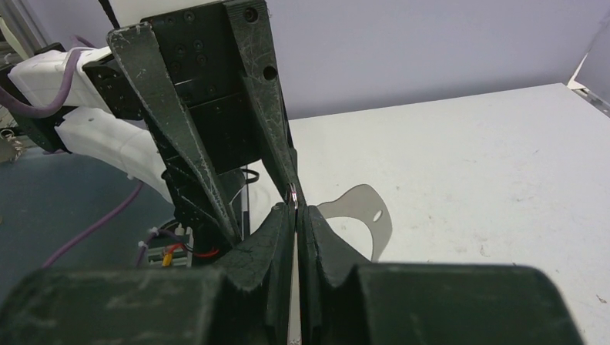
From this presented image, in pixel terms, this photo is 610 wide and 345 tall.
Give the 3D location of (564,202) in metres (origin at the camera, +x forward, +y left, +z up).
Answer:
(0.509, -0.398, -0.045)

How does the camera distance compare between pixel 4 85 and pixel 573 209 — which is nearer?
pixel 4 85

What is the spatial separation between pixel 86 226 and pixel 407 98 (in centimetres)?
65.6

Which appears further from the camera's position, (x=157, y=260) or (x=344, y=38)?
(x=344, y=38)

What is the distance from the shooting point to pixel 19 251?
495 mm

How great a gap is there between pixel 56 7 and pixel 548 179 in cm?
85.1

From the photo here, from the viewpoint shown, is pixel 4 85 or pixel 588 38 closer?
pixel 4 85

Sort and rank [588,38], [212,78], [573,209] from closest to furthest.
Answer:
[212,78], [573,209], [588,38]

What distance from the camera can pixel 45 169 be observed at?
625mm

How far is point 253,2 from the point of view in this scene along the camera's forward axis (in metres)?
0.17

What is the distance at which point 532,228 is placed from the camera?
477 mm

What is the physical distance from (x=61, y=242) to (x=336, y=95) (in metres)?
0.55

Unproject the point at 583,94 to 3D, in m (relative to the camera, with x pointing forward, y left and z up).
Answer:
(0.719, -0.604, 0.170)

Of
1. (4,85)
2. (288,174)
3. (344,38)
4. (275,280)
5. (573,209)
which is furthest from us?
(344,38)

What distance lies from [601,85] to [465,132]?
1.113 ft

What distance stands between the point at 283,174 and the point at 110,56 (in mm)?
247

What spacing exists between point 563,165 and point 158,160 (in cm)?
63.7

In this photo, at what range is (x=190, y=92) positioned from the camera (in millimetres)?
192

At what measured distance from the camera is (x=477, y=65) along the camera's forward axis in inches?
27.51

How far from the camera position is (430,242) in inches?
18.54

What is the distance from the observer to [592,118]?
2.128 feet

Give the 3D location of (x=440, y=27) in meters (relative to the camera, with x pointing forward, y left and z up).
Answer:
(0.625, -0.254, 0.273)

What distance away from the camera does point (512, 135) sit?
2.047 ft
